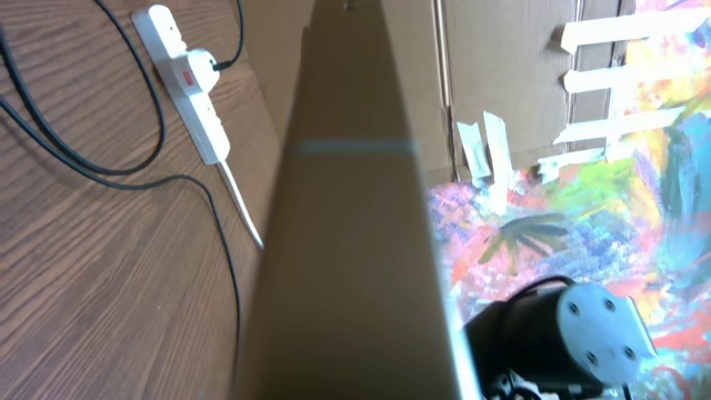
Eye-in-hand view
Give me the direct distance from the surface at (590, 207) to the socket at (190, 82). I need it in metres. Around 1.159 metres.
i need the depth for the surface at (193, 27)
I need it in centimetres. Around 56.5 centimetres.
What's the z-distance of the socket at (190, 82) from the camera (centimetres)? Around 43.9 centimetres.
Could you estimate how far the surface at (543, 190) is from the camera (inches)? Around 42.2 inches.
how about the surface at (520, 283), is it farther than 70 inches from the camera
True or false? False.
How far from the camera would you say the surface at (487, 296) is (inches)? Around 51.2 inches.
